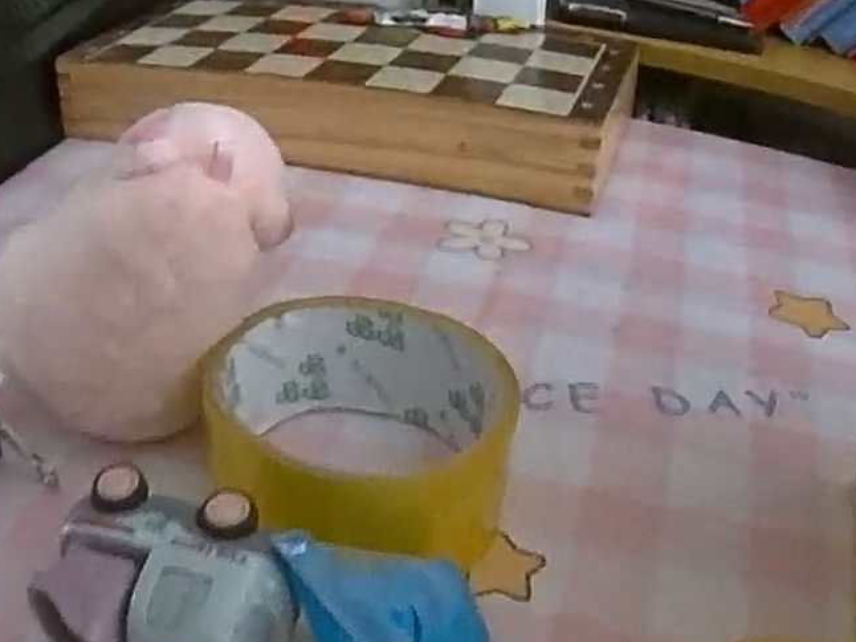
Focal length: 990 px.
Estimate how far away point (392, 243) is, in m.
0.41
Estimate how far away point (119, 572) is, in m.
0.23
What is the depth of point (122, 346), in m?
0.27
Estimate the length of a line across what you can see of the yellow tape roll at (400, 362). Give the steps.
Real size ≈ 8.3 cm
Edges: (204, 391), (508, 451)
Size in the image = sqrt((508 - 204)^2 + (451 - 391)^2) = 310 px
